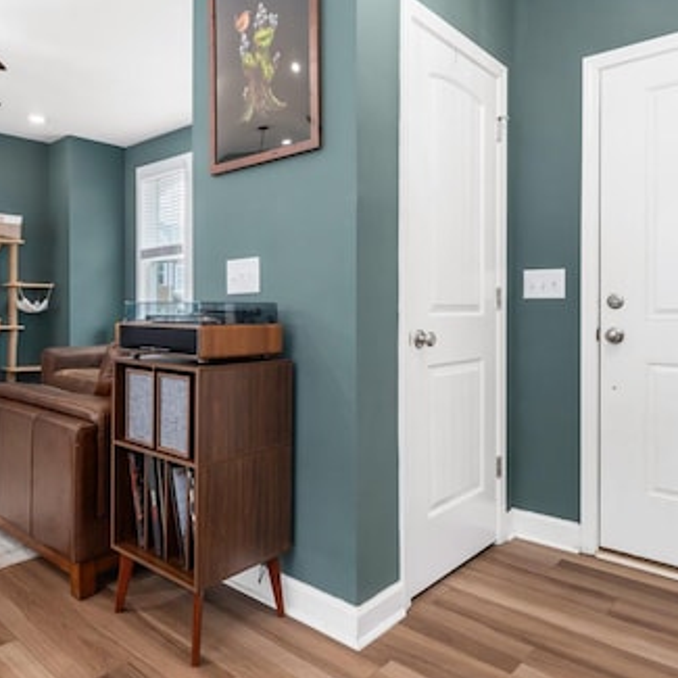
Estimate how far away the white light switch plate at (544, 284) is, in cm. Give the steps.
Edge pixels: (522, 284), (566, 284)
Real span ≈ 19.2 cm
Span in the image = 566 - 522 = 44 px
Focal length ≈ 580 px
Distance from the camera = focal length × real span / span in the image = 580 × 19.2 / 44 = 253.1 cm
